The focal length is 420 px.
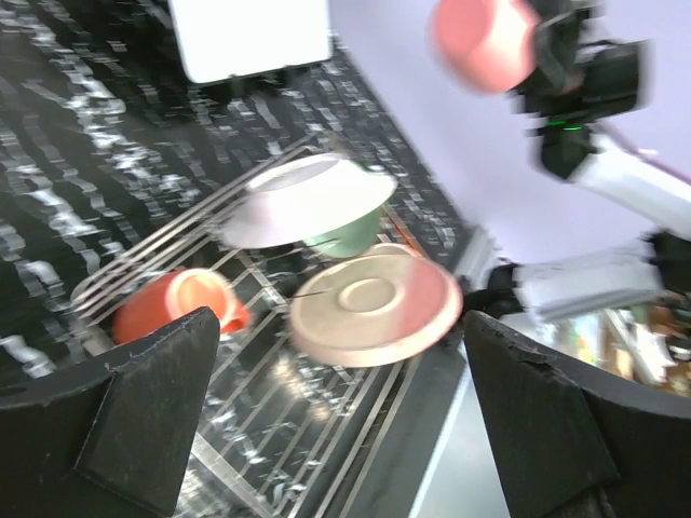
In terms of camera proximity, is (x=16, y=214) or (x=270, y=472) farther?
(x=270, y=472)

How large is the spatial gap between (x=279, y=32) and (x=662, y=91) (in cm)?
67.7

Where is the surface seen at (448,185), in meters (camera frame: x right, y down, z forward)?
(0.248, -0.190, 1.028)

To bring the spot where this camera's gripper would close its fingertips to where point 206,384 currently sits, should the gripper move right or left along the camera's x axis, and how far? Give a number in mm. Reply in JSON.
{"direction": "left", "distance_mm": 44}

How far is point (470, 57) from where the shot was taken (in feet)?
1.086

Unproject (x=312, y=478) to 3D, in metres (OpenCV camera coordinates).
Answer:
(-0.042, 0.262, 0.508)

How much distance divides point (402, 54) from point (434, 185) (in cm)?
29.3

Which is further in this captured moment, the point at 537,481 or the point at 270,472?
the point at 270,472

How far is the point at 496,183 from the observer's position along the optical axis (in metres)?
0.978

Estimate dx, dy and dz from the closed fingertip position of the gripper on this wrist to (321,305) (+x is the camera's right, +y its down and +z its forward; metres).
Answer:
(-0.029, 0.032, 0.358)

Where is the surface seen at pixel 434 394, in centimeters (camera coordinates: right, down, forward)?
(14.6, 22.0, 70.1)

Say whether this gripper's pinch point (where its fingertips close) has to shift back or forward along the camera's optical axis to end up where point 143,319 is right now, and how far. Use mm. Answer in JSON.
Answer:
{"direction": "forward", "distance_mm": 203}

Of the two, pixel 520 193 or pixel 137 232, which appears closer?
pixel 137 232

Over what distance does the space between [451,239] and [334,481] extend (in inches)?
22.61

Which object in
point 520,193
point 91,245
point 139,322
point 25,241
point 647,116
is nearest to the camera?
point 139,322

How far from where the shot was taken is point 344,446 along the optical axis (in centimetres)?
55.5

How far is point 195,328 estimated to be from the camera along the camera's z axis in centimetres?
12.6

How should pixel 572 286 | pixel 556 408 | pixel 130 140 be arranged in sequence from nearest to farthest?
pixel 556 408, pixel 130 140, pixel 572 286

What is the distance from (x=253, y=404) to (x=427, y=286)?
0.810 feet

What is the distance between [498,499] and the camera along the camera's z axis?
0.717 metres

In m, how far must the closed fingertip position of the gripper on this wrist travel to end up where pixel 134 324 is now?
0.281

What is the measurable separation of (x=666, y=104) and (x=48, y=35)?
3.138 feet

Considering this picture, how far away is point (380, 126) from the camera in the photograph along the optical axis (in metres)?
0.895

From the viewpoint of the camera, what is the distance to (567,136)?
0.495 metres

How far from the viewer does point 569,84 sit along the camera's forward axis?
40.9 centimetres

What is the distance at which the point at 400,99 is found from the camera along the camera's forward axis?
96.8 cm

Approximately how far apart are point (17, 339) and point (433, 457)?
22.08 inches
